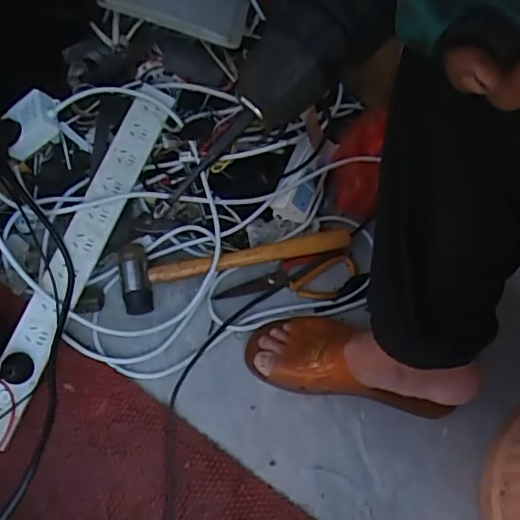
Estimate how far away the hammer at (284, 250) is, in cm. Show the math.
Edges: (123, 300), (345, 228)
Physical span parallel to the image plane ≈ 32.6 cm
Span in pixels = √((345 - 123)² + (300 - 228)²) = 233 px
Focal length ≈ 530 px
Depth = focal length × physical span / span in pixels = 530 × 32.6 / 233 = 74.2 cm
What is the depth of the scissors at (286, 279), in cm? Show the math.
Edges: (213, 299), (347, 255)
Physical span parallel to the image plane ≈ 19.8 cm
Span in pixels = √((347 - 213)² + (299 - 255)²) = 141 px
Depth = focal length × physical span / span in pixels = 530 × 19.8 / 141 = 74.4 cm
